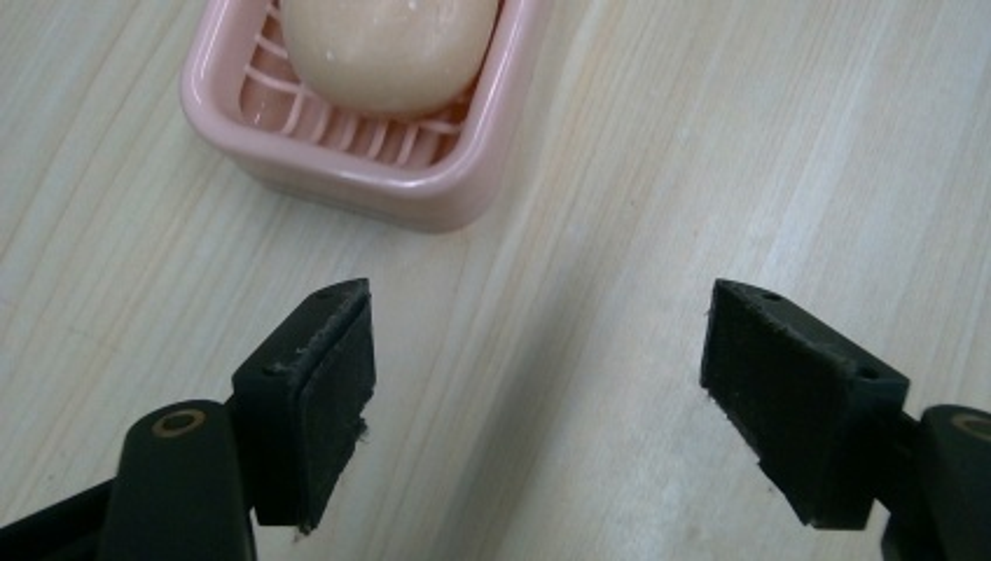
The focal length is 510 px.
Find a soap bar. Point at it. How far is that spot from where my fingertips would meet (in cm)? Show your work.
Where the fingertips would meet: pixel (538, 314), depth: about 11.4 cm
Soap bar: pixel (386, 54), depth: about 12.1 cm
Forward = object depth - fingertip depth = 12.1 - 11.4 = 0.7 cm
Right of the fingertips: about -3.6 cm
Down from the fingertips: about -6.2 cm
Distance = sqrt(forward^2 + right^2 + down^2) = sqrt(0.7^2 + (-3.6)^2 + (-6.2)^2) = 7.2 cm
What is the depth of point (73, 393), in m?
0.155
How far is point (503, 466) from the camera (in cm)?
14.9
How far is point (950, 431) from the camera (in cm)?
6.1
